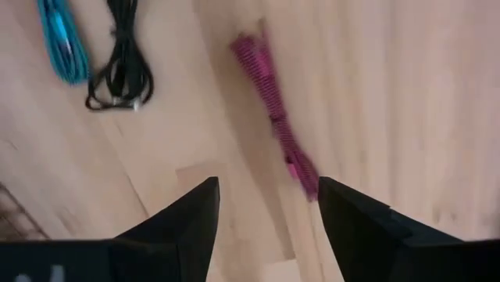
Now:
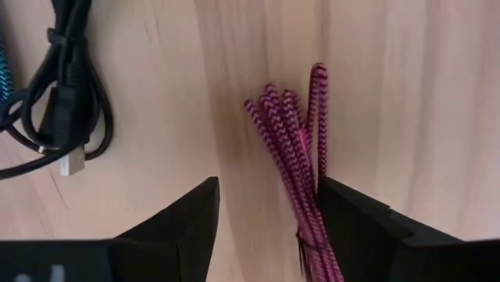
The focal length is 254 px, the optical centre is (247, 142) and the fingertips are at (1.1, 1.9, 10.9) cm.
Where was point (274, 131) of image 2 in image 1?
[246, 60]
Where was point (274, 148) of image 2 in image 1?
[248, 69]
